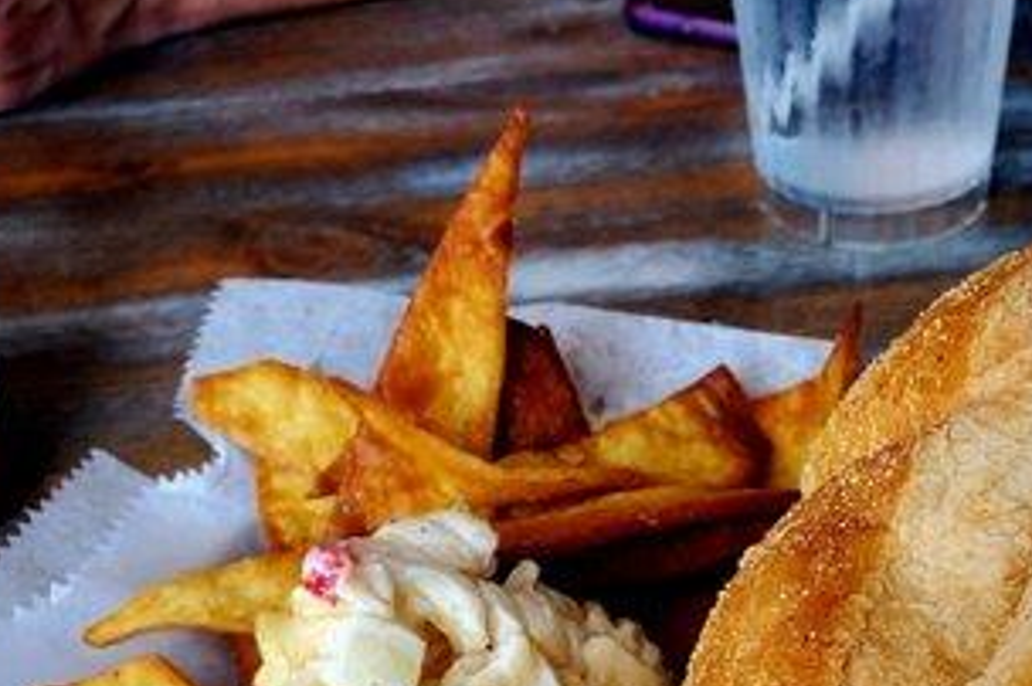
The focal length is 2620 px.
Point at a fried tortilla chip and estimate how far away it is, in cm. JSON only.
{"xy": [463, 310], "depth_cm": 44.7}
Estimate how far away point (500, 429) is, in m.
0.46
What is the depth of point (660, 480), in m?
0.44
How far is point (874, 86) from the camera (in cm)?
54.9
